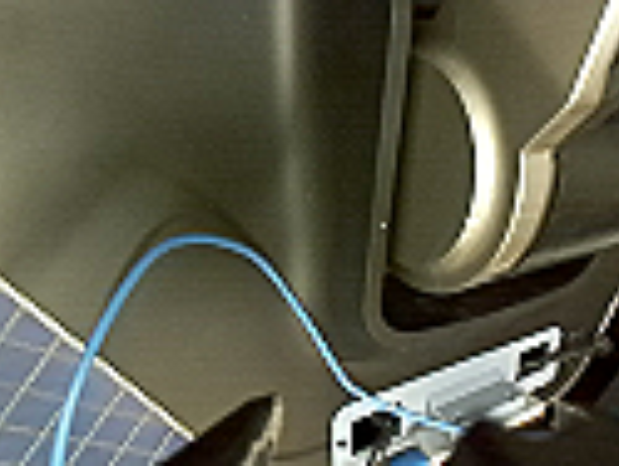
Seen from the camera, the surface at (413, 374) lies at a depth of 30 cm.
Seen from the camera, the surface at (47, 171) lies at a depth of 18 cm.
Seen from the camera, the surface at (497, 265) lies at a depth of 18 cm.
Seen from the camera, the surface at (190, 32) lies at a depth of 19 cm.
Seen from the camera, the surface at (502, 32) lies at a depth of 16 cm.
